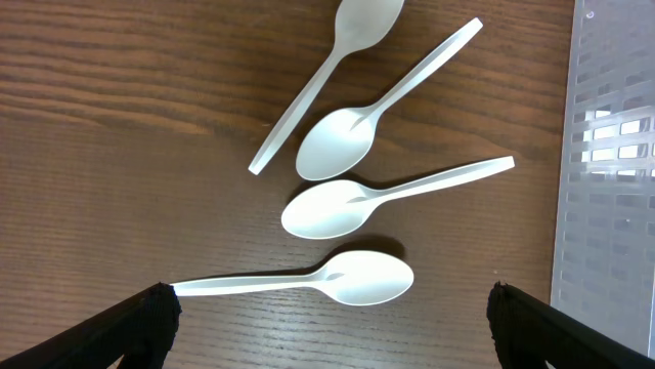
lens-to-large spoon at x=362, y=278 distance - 22.3 cm
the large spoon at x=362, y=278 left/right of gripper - right
